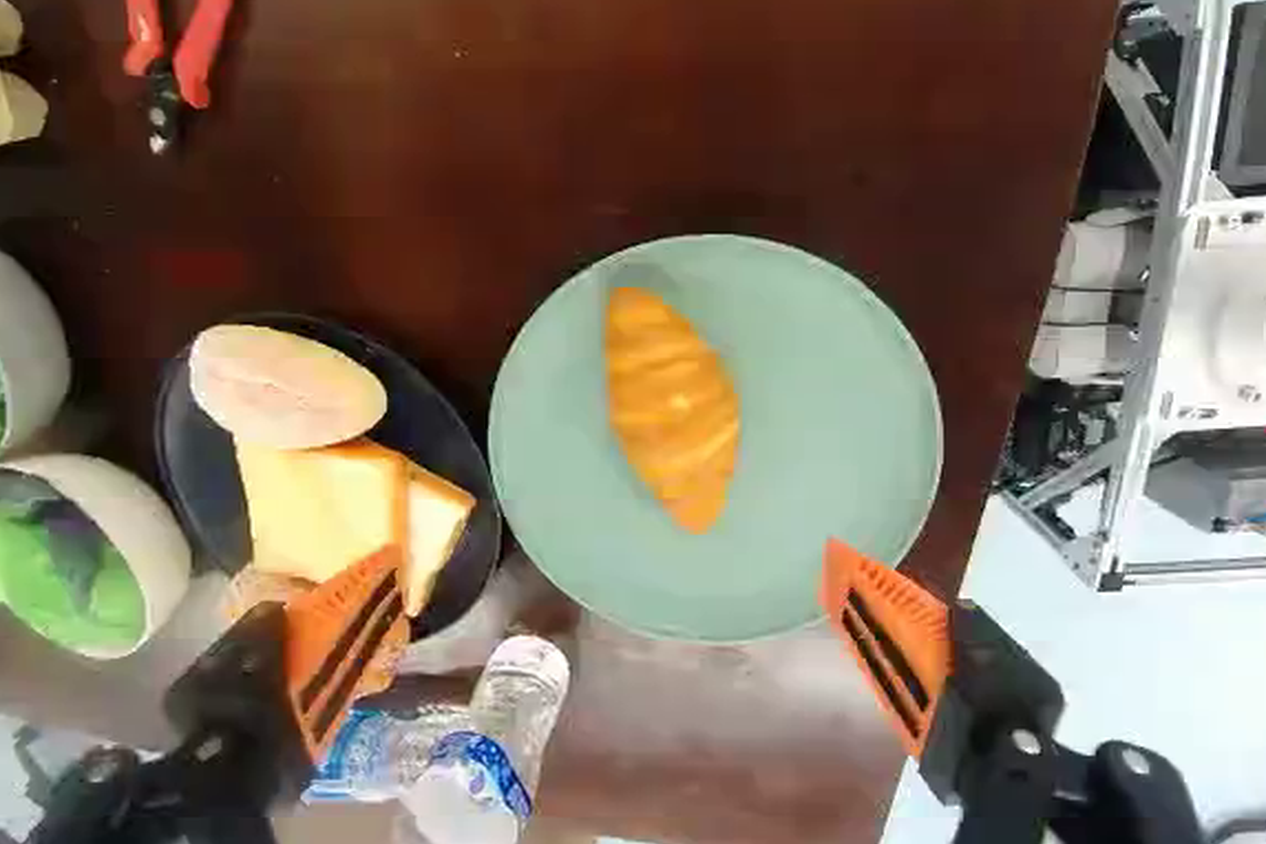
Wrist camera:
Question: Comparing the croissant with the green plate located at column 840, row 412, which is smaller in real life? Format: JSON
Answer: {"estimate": "croissant"}

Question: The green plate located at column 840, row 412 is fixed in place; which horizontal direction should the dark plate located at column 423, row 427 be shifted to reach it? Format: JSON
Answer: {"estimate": "right"}

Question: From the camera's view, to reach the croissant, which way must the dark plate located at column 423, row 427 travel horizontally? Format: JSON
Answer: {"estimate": "right"}

